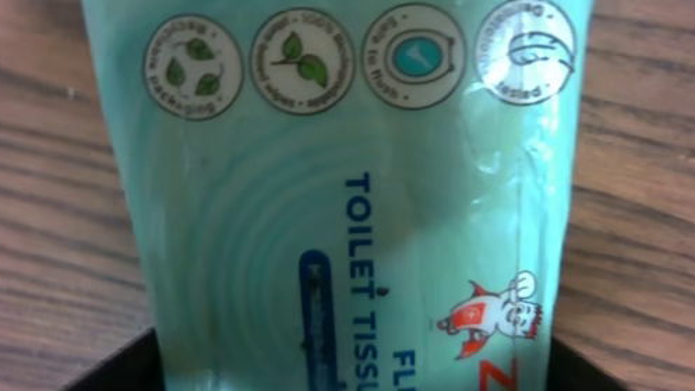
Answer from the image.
### To reach the teal pack, how far do I go left or right, up or down, forward or back?
1) 0.1 cm to the left, then 6.0 cm down, then 1.2 cm back
2) 0.1 cm to the left, then 6.0 cm up, then 1.2 cm back
2

